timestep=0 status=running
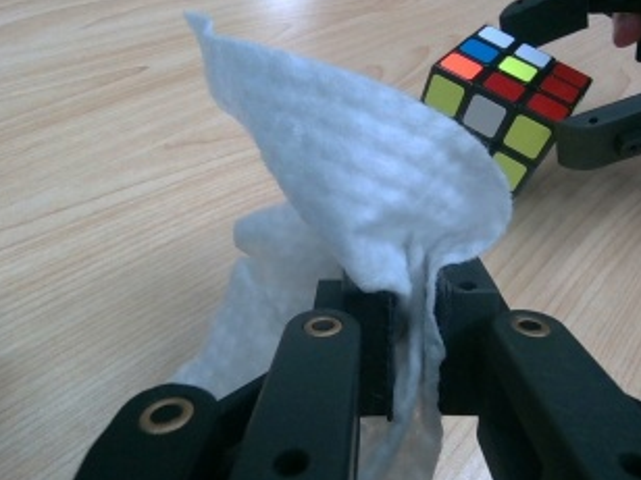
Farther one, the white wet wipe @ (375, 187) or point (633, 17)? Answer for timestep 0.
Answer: Point (633, 17).
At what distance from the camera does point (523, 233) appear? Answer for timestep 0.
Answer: 20.2 centimeters.
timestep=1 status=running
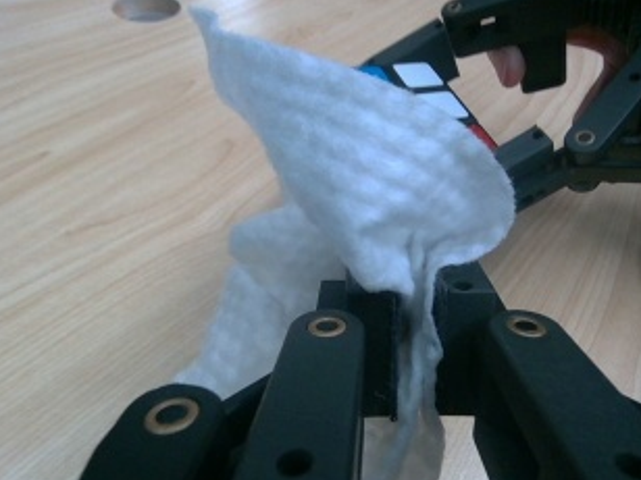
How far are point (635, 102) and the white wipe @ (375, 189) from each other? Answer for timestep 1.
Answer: 8.6 centimeters.
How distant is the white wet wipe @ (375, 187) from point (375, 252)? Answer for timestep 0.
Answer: 1.2 centimeters.
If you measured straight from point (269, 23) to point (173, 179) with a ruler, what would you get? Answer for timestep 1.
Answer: 18.5 centimeters.
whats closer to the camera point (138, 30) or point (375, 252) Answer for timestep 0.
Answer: Point (375, 252).
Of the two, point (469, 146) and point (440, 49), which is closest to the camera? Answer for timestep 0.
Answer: Point (469, 146).
